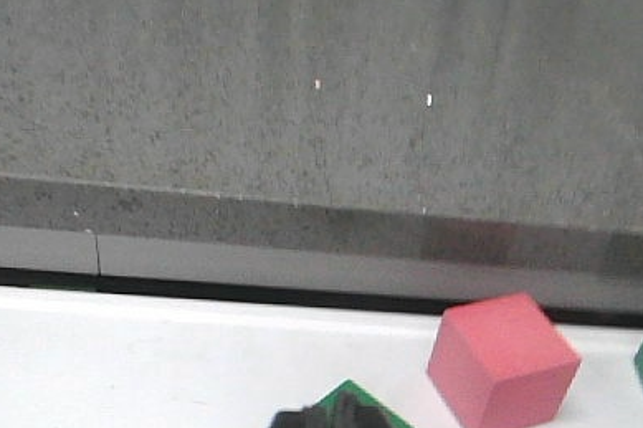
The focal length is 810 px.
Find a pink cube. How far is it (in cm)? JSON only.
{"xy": [503, 367], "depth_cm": 46.3}
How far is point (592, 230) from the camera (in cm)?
51.1
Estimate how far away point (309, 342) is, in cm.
54.2
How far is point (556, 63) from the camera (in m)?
0.686
